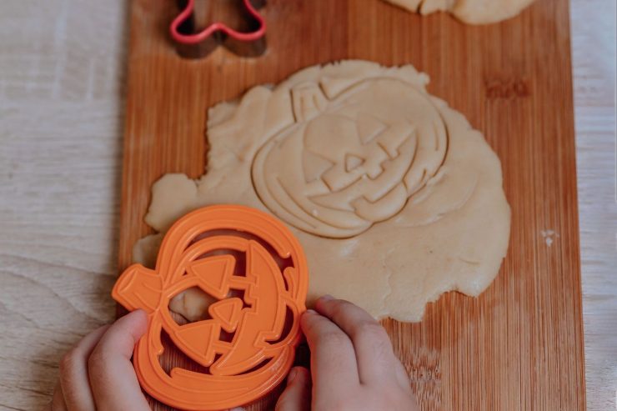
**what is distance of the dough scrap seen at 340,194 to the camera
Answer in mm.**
Approximately 373 millimetres.

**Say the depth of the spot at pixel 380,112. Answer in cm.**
It's 38 centimetres away.

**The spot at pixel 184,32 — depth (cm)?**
That's 39 centimetres.

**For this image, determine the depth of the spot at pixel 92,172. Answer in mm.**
Estimated at 392 millimetres.

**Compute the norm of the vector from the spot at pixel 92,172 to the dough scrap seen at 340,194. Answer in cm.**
Roughly 11 centimetres in a straight line.

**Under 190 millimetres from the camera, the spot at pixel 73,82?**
No.

